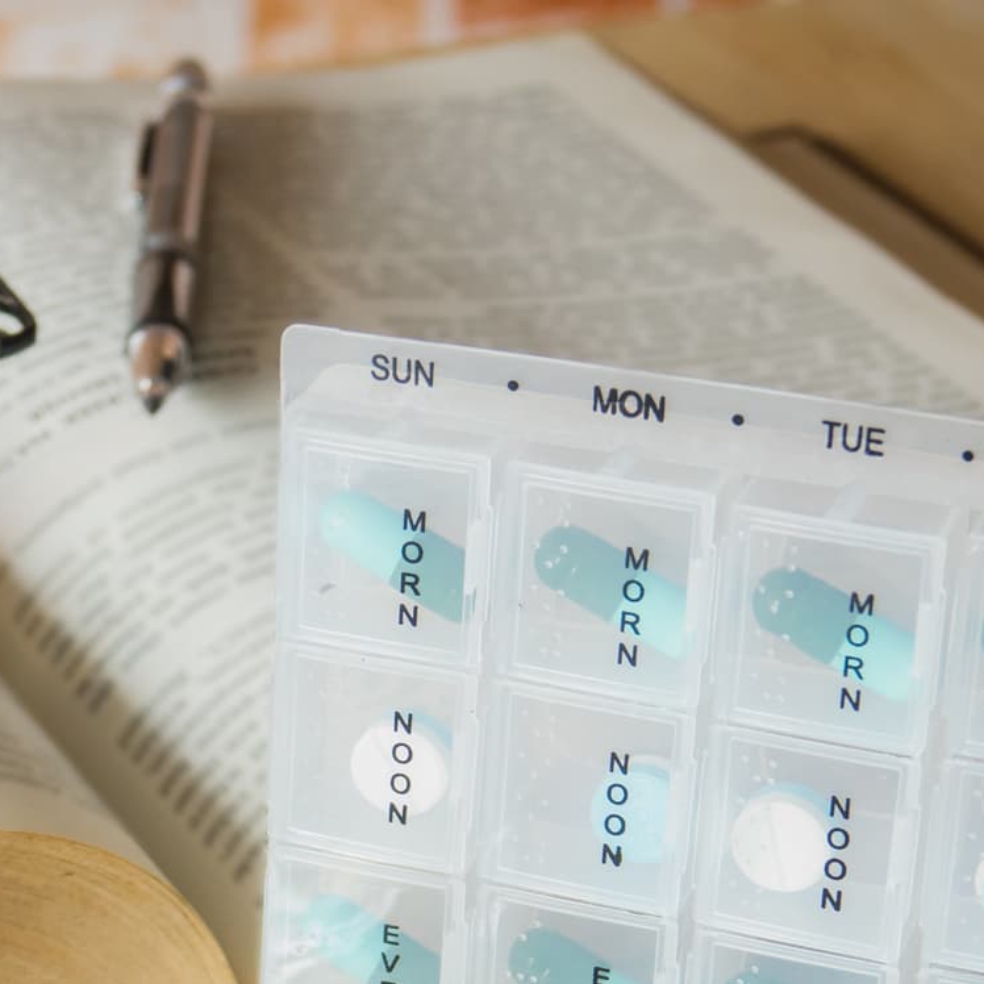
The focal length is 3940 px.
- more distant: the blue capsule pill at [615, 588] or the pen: the pen
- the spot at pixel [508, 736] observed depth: 43.0 centimetres
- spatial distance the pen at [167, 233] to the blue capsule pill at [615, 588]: 17.2 centimetres
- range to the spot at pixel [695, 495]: 41.5 centimetres
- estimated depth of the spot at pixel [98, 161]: 60.9 centimetres
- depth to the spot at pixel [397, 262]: 59.6 centimetres
